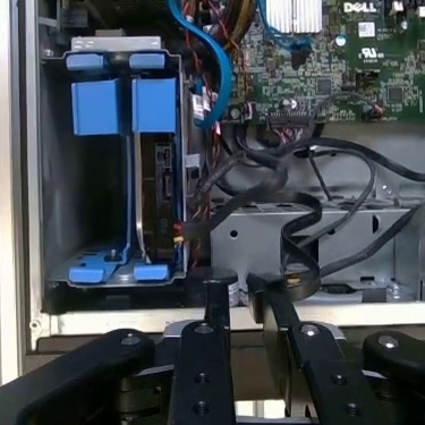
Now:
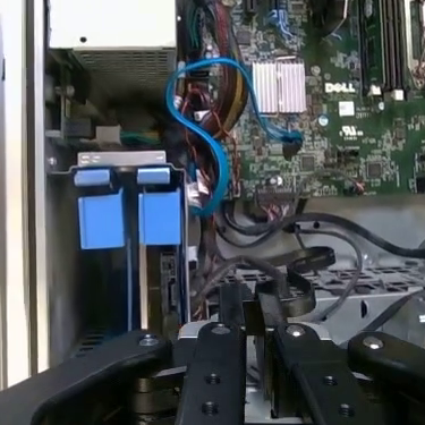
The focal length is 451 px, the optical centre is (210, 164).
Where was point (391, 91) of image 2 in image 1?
[415, 8]
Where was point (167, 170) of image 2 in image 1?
[161, 56]
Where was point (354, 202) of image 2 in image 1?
[372, 129]
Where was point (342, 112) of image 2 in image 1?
[362, 34]
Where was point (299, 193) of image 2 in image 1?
[314, 117]
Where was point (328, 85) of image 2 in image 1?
[347, 5]
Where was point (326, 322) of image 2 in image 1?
[335, 236]
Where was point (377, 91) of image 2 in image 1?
[400, 7]
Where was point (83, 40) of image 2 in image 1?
out of view
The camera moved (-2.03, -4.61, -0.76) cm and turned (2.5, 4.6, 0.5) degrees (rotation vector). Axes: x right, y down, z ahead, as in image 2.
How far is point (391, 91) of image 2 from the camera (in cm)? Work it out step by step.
Match in image 1: (415, 8)
Lens distortion: small
Without the rotation = (415, 8) rotated by (-2.5, -4.6, -0.5) degrees = (369, 33)
Disparity in y = 33 - 91 = -58 px
Pixels from centre = 33 - 164 = -131 px
Depth = (focal length · move down - pixels from centre · move ahead) / disparity = (451 · (-4.61) - (-131) · (-0.76)) / (-58) = (-2079.11 - 99.56) / (-58) = -2178.67 / (-58) = 37.6 cm
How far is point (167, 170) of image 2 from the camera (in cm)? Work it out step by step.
Match in image 1: (161, 56)
Lens distortion: small
Without the rotation = (161, 56) rotated by (-2.5, -4.6, -0.5) degrees = (124, 76)
Disparity in y = 76 - 170 = -94 px
Pixels from centre = 76 - 164 = -88 px
Depth = (focal length · move down - pixels from centre · move ahead) / disparity = (451 · (-4.61) - (-88) · (-0.76)) / (-94) = (-2079.11 - 66.88) / (-94) = -2145.99 / (-94) = 22.8 cm
